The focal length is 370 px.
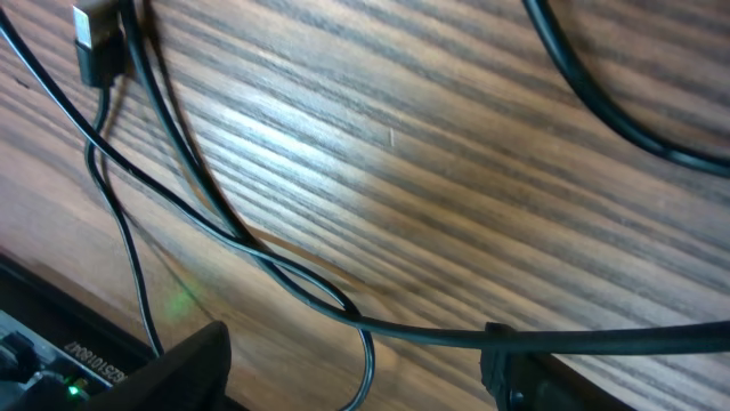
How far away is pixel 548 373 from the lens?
0.218 ft

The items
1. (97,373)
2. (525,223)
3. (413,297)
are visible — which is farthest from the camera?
(97,373)

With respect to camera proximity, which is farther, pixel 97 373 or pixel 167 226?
pixel 97 373

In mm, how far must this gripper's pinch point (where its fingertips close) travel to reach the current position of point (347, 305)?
41

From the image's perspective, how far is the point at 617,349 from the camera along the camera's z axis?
0.092 m

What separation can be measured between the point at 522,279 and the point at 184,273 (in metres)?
0.146

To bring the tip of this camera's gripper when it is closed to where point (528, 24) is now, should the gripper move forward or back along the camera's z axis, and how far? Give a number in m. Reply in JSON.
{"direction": "back", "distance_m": 0.019}

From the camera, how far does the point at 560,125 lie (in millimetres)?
82

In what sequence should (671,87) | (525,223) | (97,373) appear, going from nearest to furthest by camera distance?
(671,87) → (525,223) → (97,373)

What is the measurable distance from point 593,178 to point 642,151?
11 millimetres

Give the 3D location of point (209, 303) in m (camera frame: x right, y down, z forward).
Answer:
(-0.072, 0.047, 0.175)

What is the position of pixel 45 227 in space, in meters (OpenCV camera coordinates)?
(-0.180, 0.013, 0.209)

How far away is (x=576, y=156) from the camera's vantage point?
0.084 meters

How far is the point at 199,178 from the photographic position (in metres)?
0.134

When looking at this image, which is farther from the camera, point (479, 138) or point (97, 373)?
point (97, 373)

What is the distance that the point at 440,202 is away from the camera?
0.102 metres

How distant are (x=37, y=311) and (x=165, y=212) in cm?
15.1

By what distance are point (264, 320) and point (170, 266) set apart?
0.053 meters

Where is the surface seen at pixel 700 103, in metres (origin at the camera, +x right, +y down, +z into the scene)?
(0.066, -0.020, 0.071)

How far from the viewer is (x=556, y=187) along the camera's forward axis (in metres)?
0.089

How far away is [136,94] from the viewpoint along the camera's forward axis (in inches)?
5.14

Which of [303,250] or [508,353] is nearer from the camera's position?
[508,353]

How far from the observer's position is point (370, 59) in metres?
0.092

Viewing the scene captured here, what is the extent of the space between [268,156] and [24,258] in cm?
23.4

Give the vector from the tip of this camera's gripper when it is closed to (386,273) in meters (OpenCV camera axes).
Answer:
(0.008, -0.012, 0.027)

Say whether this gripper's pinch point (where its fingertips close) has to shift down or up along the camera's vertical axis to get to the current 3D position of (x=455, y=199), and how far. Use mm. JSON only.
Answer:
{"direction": "up", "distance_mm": 36}

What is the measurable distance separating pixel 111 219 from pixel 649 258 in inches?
8.22
